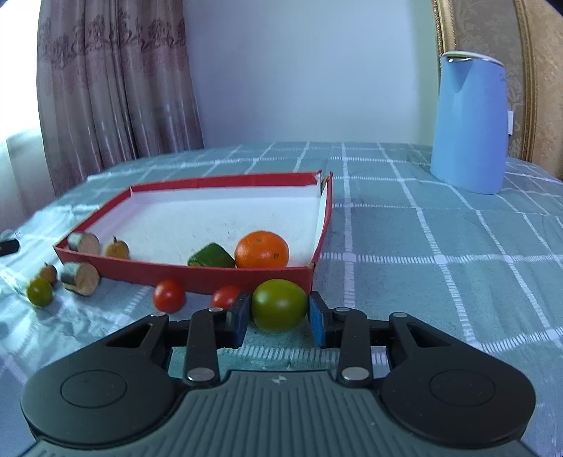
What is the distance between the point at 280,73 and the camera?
0.993m

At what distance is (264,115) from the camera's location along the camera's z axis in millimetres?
1132

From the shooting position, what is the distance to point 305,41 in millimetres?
869

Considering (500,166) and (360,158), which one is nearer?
(500,166)

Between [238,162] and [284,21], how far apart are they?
83.6cm

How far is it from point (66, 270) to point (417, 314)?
31.3cm

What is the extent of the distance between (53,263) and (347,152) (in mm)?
567

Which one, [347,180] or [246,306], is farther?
[347,180]

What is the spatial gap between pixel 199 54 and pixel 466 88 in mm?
1286

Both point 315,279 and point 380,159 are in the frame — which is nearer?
point 315,279

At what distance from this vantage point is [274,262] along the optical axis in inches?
7.79

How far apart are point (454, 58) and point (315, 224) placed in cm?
33.3

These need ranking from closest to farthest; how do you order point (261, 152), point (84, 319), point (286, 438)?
point (286, 438) < point (84, 319) < point (261, 152)

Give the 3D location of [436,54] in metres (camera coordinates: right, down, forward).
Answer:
(0.575, -0.659, 0.659)

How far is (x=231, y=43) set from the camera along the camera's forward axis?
99.5 centimetres

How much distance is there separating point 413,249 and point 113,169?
80.7 cm

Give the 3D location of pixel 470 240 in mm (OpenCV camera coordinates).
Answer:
(201, 6, 224)

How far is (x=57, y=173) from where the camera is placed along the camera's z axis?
709mm

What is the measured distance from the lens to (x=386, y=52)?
0.756 metres

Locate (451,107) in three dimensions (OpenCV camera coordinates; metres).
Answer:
(0.271, -0.201, 0.312)

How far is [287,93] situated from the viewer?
3.375 feet

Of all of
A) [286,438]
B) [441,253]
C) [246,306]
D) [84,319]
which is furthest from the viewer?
[441,253]

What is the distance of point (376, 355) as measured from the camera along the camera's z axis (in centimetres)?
12.8
